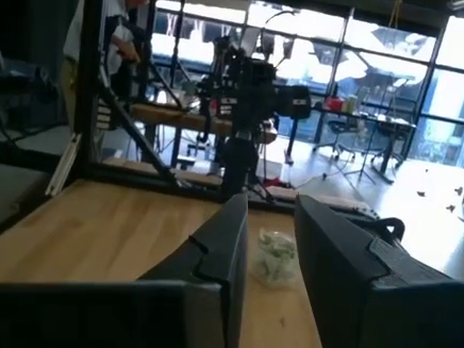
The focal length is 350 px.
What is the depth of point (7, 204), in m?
0.64
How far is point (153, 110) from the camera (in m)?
1.80
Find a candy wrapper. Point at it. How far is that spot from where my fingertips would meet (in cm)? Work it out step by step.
Where the fingertips would meet: at (279, 213), depth ≈ 10.9 cm
Candy wrapper: at (275, 262), depth ≈ 53.6 cm
Ahead = object depth - fingertip depth = 53.6 - 10.9 = 42.7 cm
Right of the fingertips ≈ 3.5 cm
Down from the fingertips ≈ 14.9 cm
Total distance = √(ahead² + right² + down²) = √(42.7² + 3.5² + 14.9²) = 45.4 cm
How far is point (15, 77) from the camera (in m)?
0.89
